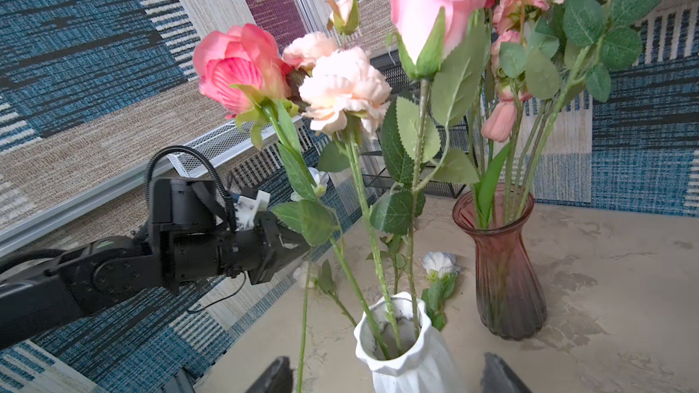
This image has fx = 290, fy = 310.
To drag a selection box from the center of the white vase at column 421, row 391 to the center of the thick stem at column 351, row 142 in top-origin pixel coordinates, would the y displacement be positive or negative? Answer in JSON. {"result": "negative"}
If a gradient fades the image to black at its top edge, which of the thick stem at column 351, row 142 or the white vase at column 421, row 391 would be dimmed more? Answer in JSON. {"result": "the thick stem"}
